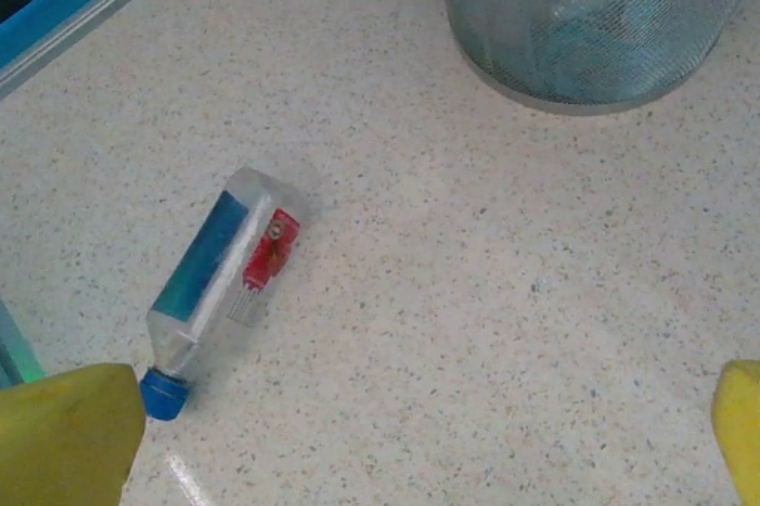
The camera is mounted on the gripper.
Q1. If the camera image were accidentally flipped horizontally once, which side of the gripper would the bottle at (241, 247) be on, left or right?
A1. Right.

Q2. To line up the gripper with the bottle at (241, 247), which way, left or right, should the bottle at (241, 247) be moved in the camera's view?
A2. Right.

